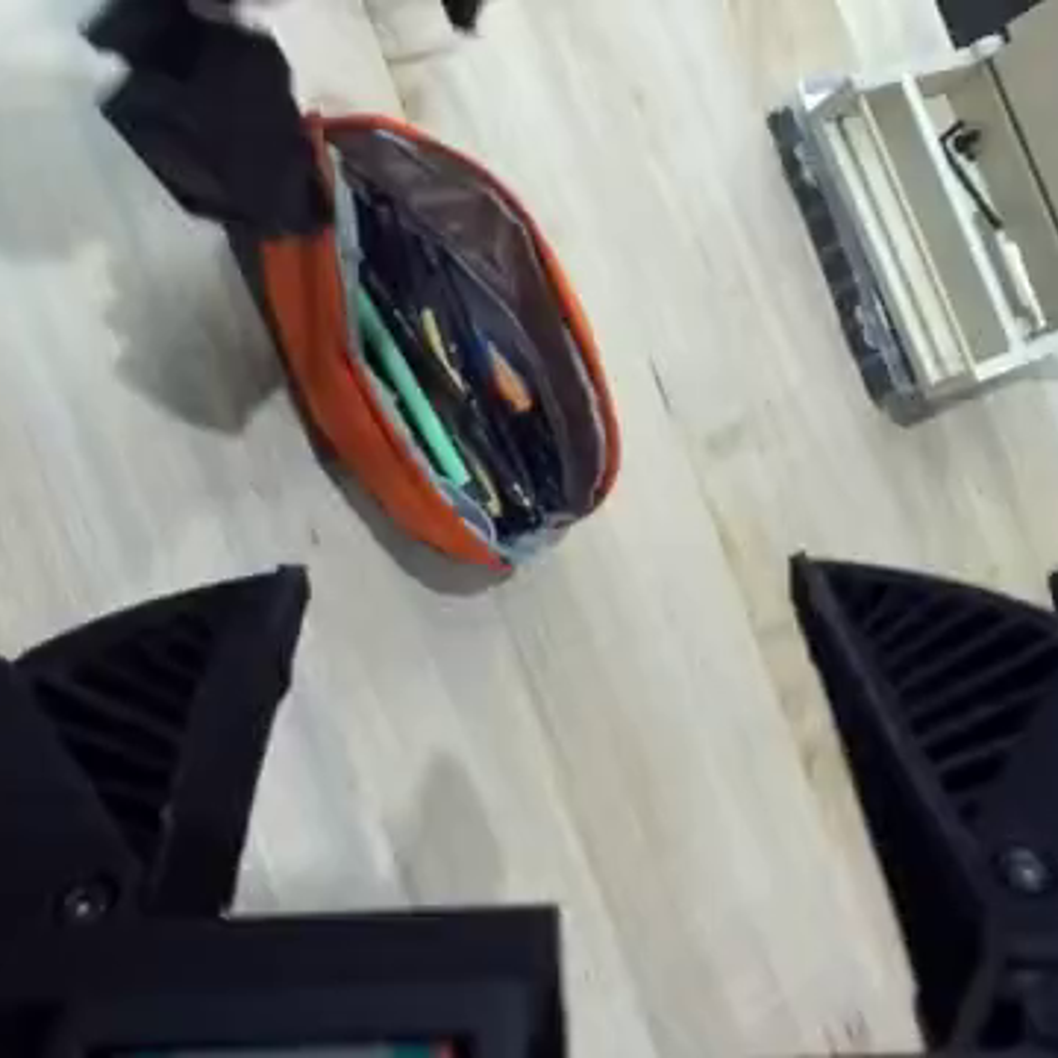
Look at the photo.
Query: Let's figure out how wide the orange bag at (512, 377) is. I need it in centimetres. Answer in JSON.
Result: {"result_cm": 13.9}
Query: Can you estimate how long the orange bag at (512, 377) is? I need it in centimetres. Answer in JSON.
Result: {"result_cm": 21.7}
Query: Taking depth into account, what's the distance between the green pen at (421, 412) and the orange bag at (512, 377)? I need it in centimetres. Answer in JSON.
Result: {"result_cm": 5.2}
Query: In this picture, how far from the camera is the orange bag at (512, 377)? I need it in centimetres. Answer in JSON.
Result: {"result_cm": 53.1}
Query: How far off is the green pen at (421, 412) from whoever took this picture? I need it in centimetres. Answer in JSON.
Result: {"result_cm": 50.8}
